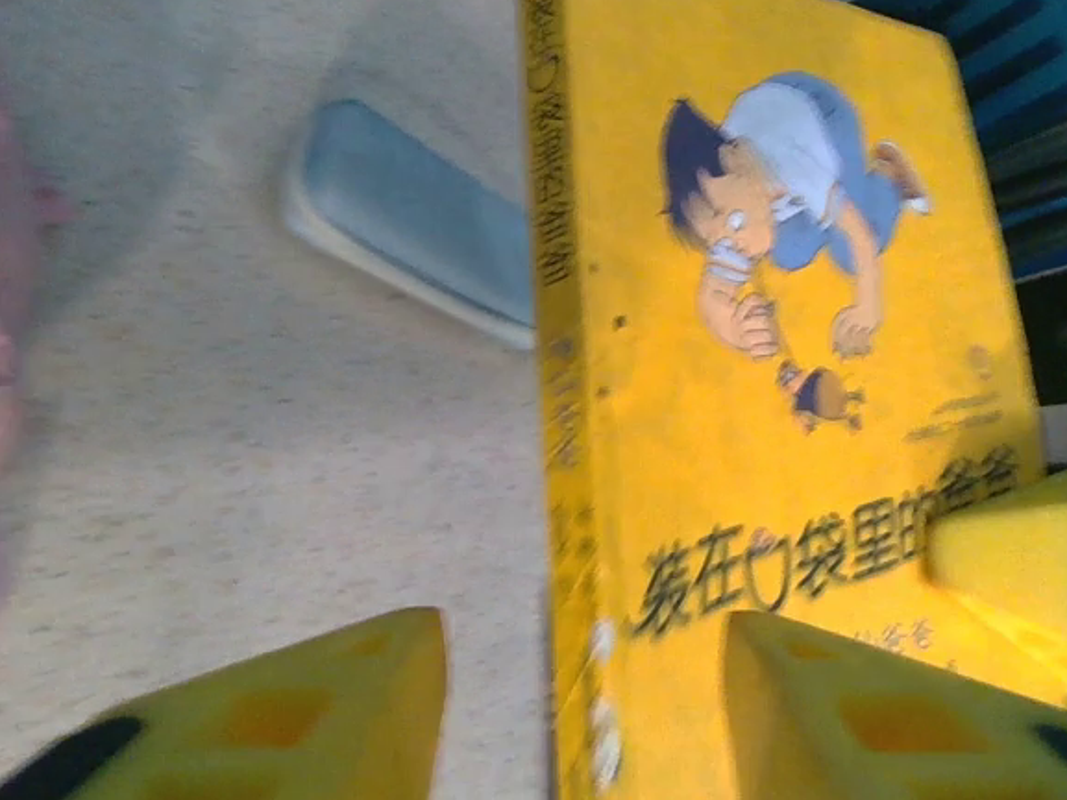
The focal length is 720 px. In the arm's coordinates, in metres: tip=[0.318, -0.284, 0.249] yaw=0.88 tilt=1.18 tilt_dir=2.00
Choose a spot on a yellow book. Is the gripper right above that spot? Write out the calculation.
Yellow book: pixel (781, 344)
Spot straight below the gripper: (69, 726)
Gap right in the picture ≈ 0.051 m
Gap up in the picture ≈ 0.067 m
Picture right, in the arm's axes = (cos(yaw), sin(yaw)) = (cos(0.88), sin(0.88)) = (0.637, 0.771)
Picture up, in the arm's axes = (-sin(yaw), cos(yaw)) = (-0.771, 0.637)
Move = gap right × picture right + gap up × picture up = 0.051 × (0.637, 0.771) + 0.067 × (-0.771, 0.637) = (-0.019, 0.082) m
Target = tip + move = (0.318, -0.284) + (-0.019, 0.082) = (0.299, -0.202) m
Distance to move = √((-0.019)² + 0.082²) = 0.084 m
Lined up (within 0.02 m)? 0.084 ≥ 0.02, so no
